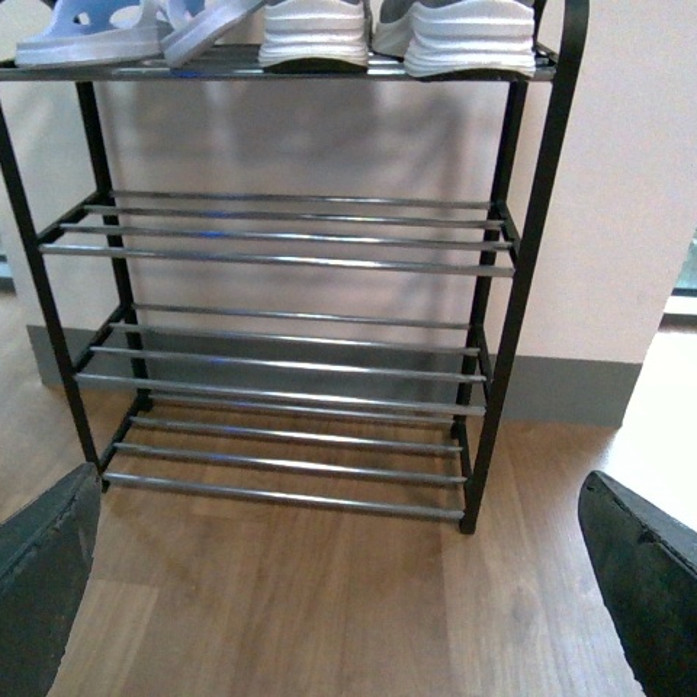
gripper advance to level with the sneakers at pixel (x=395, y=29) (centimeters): 43.5
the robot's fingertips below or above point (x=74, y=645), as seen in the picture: above
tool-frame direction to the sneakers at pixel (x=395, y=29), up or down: up
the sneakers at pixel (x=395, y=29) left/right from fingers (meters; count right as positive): +0.069
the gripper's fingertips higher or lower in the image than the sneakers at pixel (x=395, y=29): lower
